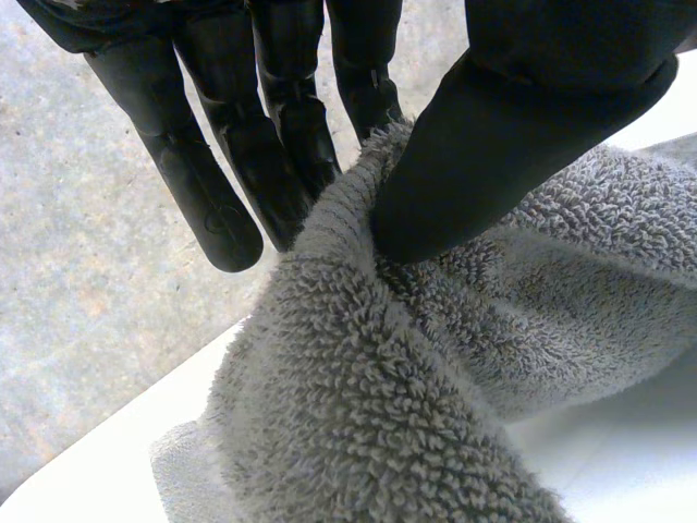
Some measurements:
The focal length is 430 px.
Point column 115, row 391 — depth? Answer: 24.4 inches
Say how far point column 115, row 391 is from point column 415, row 100. Answer: 27.0 inches
How much more depth does point column 415, row 100 have than point column 97, row 100? Answer: 8.2 inches
What distance separates point column 124, row 211 from the camera? Answer: 23.4 inches
